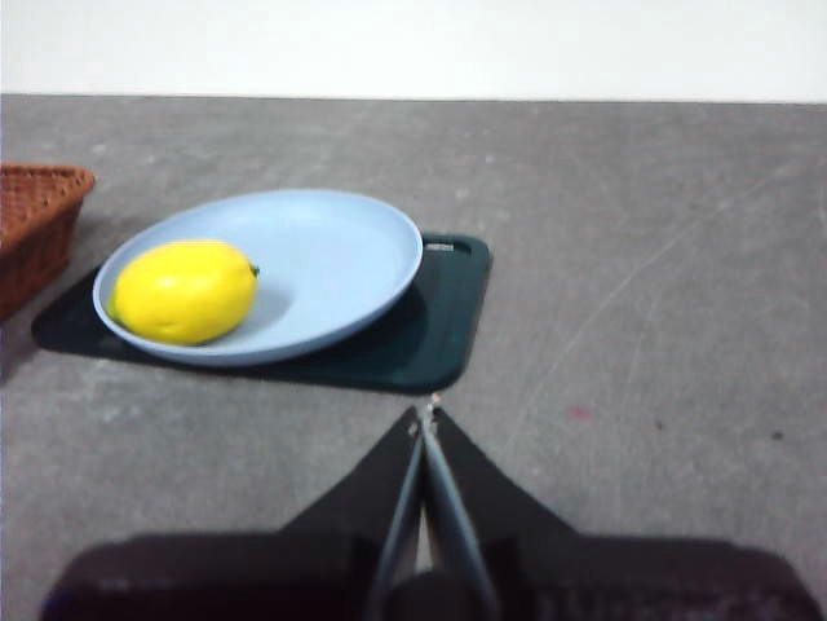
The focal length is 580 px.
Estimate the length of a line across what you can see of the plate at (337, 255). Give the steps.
True span ≈ 19.0 cm
Edges: (93, 302), (422, 255)
Span in the image = sqrt((422 - 93)^2 + (302 - 255)^2) = 332 px
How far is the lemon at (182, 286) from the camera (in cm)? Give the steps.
True span ≈ 5.7 cm
Edges: (182, 241), (182, 343)
Span in the image = 343 - 241 = 102 px
Depth = focal length * true span / span in the image = 580 * 5.7 / 102 = 32.4 cm
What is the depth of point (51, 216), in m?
0.37
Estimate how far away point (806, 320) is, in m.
0.34
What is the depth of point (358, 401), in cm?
30.5
